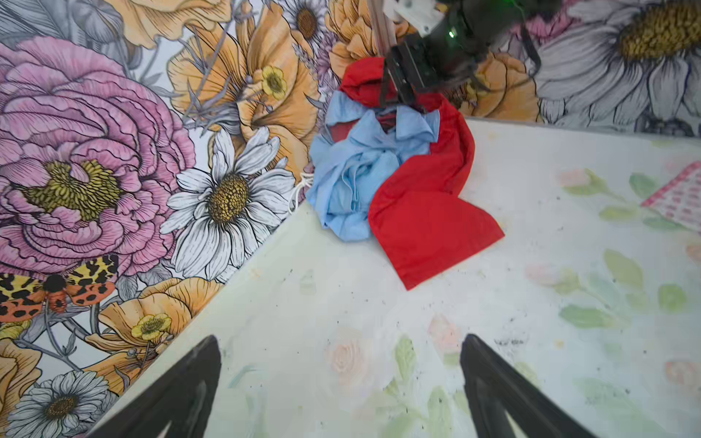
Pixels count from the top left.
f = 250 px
Question: Holding the red garment at pixel (429, 229) in place, does the gripper have to shift left to align with it horizontally? Yes or no?
Answer: No

Question: For the gripper to distance itself from the cloth at pixel (356, 163), does it need to move left or right?
Answer: left

Question: Take the cloth at pixel (356, 163) as the reference point: in the frame, is the red garment at pixel (429, 229) up or down from it?
Answer: down

